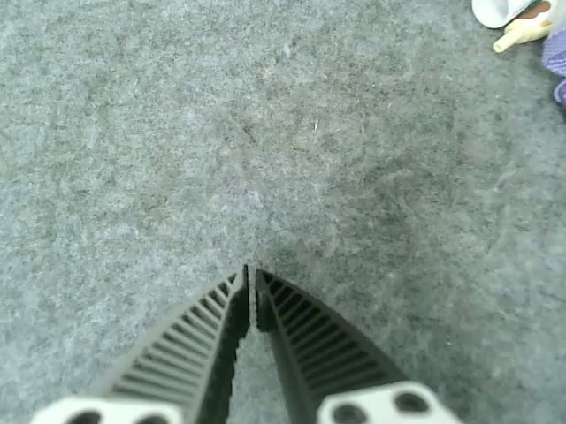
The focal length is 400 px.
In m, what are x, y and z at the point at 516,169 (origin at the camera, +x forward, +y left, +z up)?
(0.161, -0.094, 0.018)

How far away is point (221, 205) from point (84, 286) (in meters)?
0.060

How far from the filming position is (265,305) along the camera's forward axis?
115 millimetres

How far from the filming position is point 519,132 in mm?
166

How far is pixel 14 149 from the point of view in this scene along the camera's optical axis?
171mm

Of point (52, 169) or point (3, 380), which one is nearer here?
point (3, 380)

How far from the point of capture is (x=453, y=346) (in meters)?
0.144

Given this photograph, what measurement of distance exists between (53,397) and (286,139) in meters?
0.130

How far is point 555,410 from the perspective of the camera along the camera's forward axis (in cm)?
13.7

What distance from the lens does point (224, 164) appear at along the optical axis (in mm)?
165

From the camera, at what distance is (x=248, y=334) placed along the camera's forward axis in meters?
0.145

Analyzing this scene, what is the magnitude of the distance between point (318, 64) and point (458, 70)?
6.0 cm

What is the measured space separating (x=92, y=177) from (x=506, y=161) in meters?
0.169

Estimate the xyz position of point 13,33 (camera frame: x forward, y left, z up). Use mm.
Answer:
(188, 127, 85)

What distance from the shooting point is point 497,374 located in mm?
141

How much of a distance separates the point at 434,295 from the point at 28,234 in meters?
0.159

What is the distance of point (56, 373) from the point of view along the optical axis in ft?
0.475

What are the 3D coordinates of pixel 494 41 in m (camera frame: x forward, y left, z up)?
(0.178, -0.094, 0.076)

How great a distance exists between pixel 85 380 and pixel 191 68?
13.2 cm

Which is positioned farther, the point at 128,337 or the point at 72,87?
the point at 72,87
